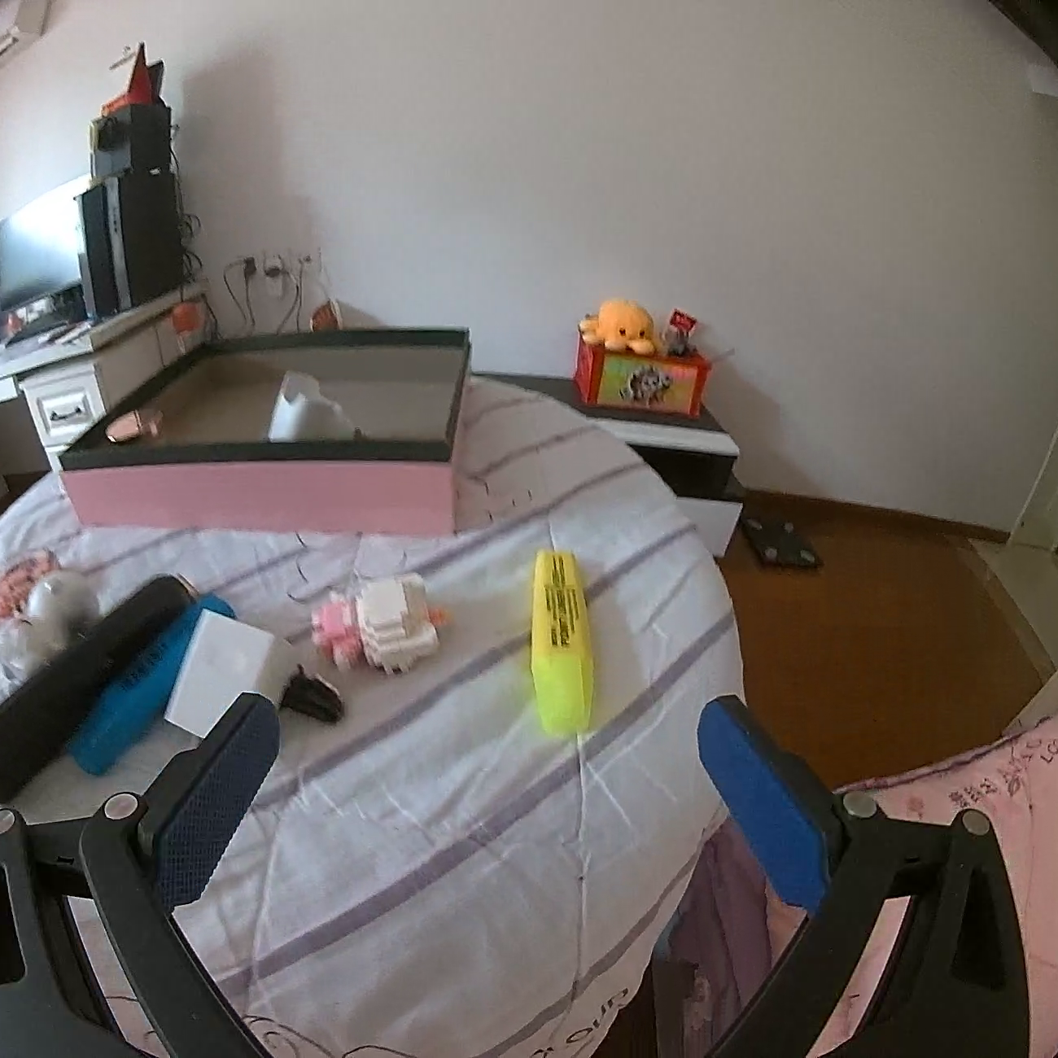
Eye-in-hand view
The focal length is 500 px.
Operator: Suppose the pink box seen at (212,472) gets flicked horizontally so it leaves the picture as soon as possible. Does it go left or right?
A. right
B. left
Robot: B
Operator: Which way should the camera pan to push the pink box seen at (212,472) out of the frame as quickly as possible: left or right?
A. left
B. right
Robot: B
